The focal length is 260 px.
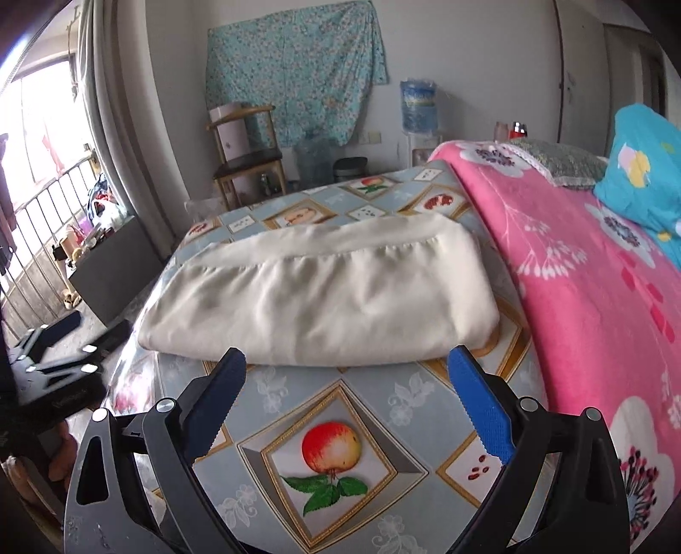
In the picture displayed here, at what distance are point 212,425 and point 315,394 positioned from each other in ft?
0.624

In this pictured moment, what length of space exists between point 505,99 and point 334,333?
2.268 meters

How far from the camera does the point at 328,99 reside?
156.5 centimetres

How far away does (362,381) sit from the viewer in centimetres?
25.9

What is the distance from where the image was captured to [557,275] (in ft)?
0.917

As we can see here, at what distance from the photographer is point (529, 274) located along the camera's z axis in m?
0.310

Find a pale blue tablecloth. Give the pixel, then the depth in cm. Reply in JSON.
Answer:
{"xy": [297, 383], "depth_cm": 26.6}

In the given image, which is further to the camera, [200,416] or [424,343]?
[424,343]

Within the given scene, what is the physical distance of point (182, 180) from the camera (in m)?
1.376

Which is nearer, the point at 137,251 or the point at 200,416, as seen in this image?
the point at 200,416

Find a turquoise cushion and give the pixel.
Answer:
(642, 166)

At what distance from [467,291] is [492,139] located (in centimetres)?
208.8

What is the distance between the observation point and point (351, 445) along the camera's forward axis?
20.8 centimetres

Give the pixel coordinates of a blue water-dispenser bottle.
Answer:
[419, 106]

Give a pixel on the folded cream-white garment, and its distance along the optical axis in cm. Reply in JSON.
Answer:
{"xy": [323, 298], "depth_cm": 32.8}

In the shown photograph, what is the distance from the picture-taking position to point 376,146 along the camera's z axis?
1.810 m

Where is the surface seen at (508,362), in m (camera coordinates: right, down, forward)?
(0.171, 0.087, 0.228)

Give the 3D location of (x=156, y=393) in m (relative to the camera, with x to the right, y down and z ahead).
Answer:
(-0.255, 0.153, 0.257)

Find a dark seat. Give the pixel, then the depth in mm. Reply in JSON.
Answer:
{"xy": [249, 157], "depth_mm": 1381}

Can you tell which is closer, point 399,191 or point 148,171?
point 399,191

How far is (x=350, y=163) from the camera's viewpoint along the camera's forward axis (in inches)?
65.56

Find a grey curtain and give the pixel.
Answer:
(124,106)

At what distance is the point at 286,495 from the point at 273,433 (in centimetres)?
6.8
